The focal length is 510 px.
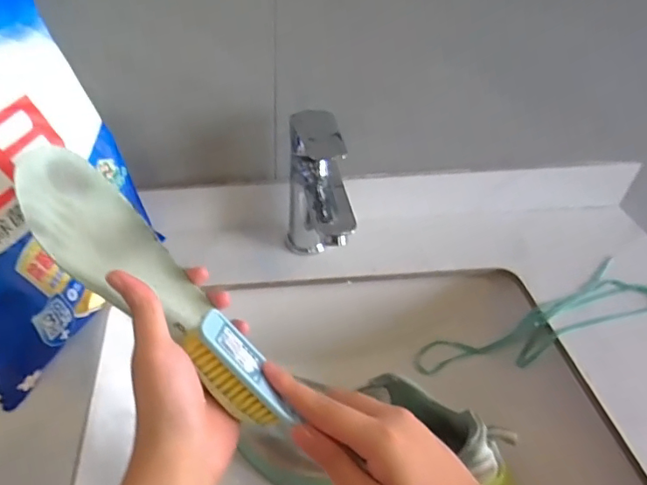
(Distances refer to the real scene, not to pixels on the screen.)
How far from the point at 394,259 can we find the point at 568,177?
0.25 metres

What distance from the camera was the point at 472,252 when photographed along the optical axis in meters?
0.60

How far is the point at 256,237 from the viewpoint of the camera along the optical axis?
23.79 inches

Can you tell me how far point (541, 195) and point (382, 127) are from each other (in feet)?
0.80

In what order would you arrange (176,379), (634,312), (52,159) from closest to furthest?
(176,379)
(52,159)
(634,312)

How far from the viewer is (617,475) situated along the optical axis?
429 millimetres

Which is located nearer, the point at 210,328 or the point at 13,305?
the point at 210,328

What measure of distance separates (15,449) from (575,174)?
674 mm

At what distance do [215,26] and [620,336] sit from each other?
483mm

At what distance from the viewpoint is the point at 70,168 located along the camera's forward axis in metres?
0.39

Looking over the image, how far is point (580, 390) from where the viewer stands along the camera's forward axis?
478 millimetres

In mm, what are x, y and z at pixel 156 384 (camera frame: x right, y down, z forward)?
(-105, 88, 302)

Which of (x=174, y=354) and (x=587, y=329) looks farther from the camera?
(x=587, y=329)

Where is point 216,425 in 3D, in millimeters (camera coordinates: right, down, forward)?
(-72, 122, 328)

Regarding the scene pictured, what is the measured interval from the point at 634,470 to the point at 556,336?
0.423ft

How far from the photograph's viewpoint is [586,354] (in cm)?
49.6

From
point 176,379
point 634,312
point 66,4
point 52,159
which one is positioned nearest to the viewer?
point 176,379

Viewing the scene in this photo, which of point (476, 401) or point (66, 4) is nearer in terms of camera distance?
point (66, 4)

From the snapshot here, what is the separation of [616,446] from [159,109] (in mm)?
521

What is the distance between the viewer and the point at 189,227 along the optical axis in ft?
1.93

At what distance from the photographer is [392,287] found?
576mm

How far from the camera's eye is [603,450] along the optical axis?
0.44 metres

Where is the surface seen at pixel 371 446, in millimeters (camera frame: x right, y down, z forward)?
(29, 128, 319)
